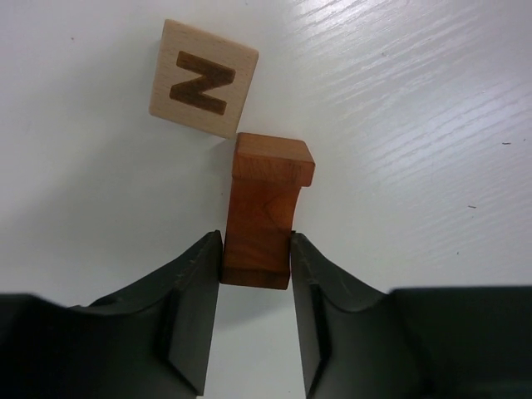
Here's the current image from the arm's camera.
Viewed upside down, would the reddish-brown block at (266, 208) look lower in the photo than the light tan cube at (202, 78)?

no

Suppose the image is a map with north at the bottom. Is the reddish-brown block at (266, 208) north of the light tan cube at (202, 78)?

yes

